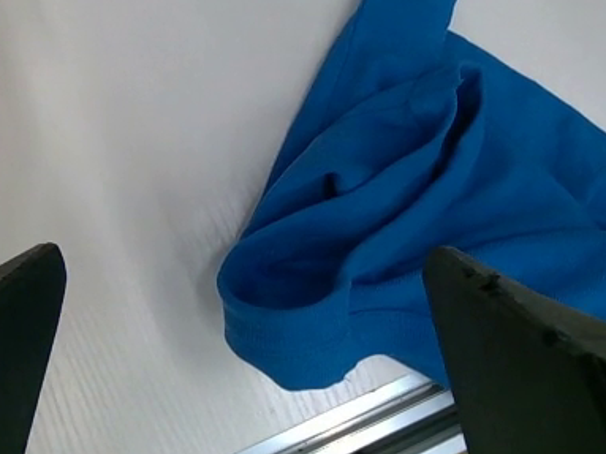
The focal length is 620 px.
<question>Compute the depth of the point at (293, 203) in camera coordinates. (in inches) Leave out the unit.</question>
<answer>12.1</answer>
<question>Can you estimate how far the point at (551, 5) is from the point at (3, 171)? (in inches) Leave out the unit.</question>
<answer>13.3</answer>
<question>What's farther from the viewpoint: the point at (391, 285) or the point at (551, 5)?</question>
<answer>point at (551, 5)</answer>
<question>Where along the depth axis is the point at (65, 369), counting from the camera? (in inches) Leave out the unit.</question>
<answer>12.1</answer>
